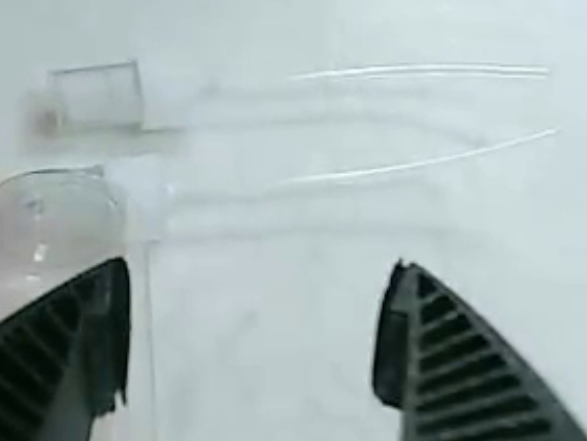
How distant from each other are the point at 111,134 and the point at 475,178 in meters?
0.111

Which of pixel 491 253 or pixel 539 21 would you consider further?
pixel 539 21

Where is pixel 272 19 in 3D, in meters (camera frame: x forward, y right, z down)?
(0.328, -0.007, -0.070)

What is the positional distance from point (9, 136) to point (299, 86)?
0.314ft

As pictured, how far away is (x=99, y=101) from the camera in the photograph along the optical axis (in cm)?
28.1

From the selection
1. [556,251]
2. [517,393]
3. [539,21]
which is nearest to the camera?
[517,393]

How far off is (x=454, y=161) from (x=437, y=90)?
3.3 centimetres

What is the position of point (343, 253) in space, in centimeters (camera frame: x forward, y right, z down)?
(26.4, 1.4, 0.9)

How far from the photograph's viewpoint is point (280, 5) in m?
0.335

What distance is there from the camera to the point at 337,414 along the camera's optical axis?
0.231 metres

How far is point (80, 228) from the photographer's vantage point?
250 millimetres

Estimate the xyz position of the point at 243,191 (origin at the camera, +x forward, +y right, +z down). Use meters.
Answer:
(0.272, -0.014, -0.008)

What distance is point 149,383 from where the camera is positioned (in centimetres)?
22.5

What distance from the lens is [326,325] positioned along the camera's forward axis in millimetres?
247

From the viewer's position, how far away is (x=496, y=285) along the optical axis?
26.6 centimetres

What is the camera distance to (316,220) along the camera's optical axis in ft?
0.887

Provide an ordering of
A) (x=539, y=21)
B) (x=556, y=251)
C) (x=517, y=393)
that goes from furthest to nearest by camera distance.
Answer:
(x=539, y=21), (x=556, y=251), (x=517, y=393)

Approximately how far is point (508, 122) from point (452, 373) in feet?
0.711

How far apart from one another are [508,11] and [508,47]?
0.070ft

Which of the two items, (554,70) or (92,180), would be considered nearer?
(92,180)

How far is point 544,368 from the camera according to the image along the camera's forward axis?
251mm

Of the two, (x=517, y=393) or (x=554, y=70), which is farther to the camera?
(x=554, y=70)

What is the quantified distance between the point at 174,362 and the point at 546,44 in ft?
0.626
